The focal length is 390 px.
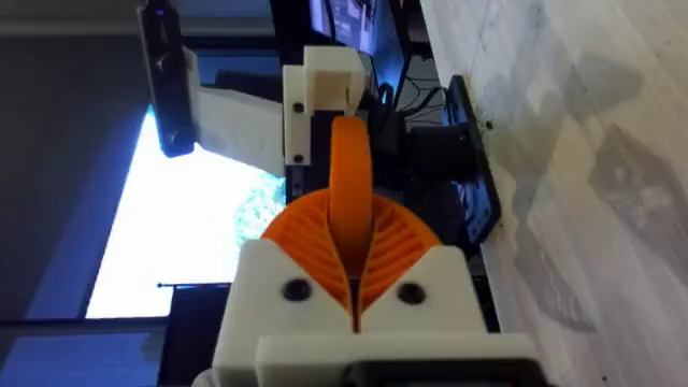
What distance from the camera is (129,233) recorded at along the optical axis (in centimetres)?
276.5

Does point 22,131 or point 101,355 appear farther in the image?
point 22,131

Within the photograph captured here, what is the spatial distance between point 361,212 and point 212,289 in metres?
2.16

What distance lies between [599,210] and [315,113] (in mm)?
186

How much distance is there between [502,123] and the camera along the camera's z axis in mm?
369

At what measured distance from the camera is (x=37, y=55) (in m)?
3.66

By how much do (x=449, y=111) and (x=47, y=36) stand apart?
4771 millimetres

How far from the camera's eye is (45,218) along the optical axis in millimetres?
2740

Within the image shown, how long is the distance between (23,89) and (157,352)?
8.879 feet

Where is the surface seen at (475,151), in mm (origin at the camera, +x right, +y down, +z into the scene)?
(132, -39, 410)

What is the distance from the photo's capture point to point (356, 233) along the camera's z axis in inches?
5.98

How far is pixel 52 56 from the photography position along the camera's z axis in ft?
12.08

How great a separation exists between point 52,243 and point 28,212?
13.29 inches

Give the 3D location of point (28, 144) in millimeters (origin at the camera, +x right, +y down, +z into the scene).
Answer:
(-2507, -340, 3071)

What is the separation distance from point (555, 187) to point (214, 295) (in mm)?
2084

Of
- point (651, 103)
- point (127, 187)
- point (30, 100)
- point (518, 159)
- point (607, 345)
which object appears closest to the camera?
point (651, 103)

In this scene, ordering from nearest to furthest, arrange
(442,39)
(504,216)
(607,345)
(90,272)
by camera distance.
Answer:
1. (607,345)
2. (504,216)
3. (442,39)
4. (90,272)

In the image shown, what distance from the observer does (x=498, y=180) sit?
1.252 feet

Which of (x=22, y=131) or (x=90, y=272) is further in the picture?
(x=22, y=131)

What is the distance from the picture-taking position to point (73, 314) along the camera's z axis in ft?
7.88

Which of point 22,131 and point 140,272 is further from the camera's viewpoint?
point 22,131

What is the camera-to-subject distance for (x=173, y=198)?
297.2cm

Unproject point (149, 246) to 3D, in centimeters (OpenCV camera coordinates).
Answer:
(-138.1, 40.9, 272.9)
